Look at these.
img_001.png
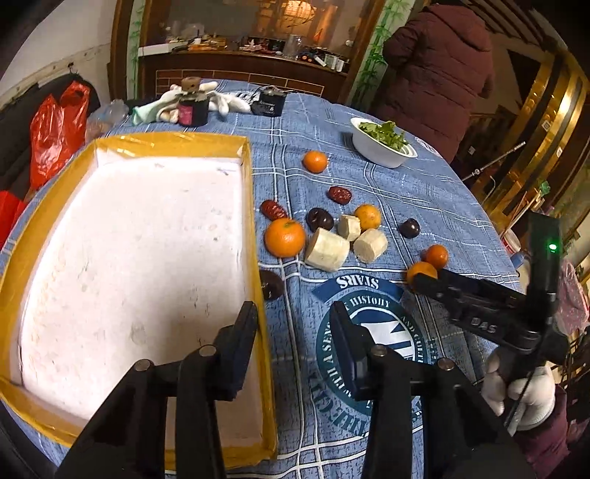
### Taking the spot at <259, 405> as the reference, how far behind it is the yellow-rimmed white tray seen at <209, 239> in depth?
~7.4 centimeters.

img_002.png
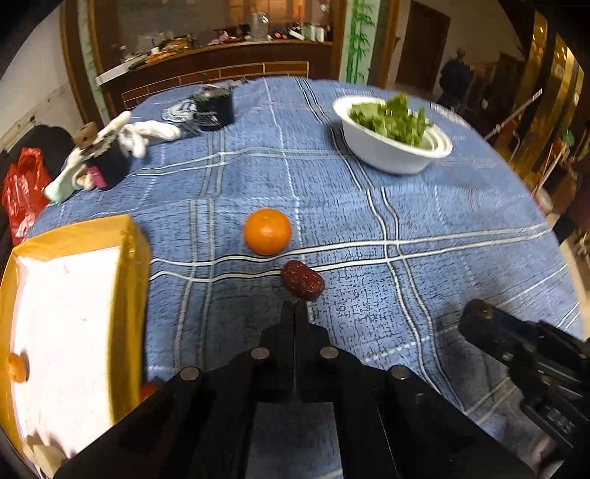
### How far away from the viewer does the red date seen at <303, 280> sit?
~14.7 centimeters.

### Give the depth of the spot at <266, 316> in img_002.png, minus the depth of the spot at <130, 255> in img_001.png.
-2.3 centimeters.

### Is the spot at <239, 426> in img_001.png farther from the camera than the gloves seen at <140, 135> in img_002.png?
No.

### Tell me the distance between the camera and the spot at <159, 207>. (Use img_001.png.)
~20.7 centimeters.

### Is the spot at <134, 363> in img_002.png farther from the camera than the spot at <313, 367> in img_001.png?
No.

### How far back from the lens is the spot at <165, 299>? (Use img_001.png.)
~15.5 centimeters.

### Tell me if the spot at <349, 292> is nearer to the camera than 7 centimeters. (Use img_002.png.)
No.

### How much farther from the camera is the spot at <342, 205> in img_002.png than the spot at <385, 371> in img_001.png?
13.7 centimeters.

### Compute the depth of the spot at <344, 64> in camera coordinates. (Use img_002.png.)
~87.0 centimeters.

